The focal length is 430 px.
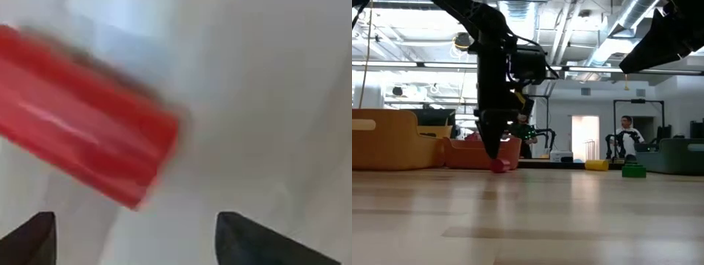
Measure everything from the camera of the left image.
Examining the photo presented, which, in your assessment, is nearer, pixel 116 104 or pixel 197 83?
pixel 116 104

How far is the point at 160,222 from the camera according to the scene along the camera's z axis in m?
0.143

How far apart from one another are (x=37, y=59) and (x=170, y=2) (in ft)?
0.140

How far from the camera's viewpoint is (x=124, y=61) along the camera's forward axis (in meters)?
0.132

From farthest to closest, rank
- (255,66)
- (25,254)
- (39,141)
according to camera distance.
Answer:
(255,66) → (39,141) → (25,254)

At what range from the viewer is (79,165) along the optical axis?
4.39 inches

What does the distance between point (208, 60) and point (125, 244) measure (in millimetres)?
66

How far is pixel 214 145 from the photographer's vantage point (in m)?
0.138

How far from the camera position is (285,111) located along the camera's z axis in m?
0.135

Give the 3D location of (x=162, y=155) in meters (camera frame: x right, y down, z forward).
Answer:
(-0.004, 0.006, 0.113)

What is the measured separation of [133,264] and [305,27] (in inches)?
3.59

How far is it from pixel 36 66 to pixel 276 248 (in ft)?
0.236

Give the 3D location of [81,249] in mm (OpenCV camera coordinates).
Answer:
(-33, 41, 146)

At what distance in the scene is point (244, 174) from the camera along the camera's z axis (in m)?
0.139

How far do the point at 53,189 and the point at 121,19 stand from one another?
6.0 centimetres

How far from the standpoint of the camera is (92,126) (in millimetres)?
109

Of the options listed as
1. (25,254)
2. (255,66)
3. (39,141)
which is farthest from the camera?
(255,66)

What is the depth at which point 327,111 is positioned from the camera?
135mm

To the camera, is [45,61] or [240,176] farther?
[240,176]

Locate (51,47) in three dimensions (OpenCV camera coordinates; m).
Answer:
(-0.039, -0.027, 0.131)

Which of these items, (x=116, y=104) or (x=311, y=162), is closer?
(x=116, y=104)

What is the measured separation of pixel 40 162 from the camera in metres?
0.140
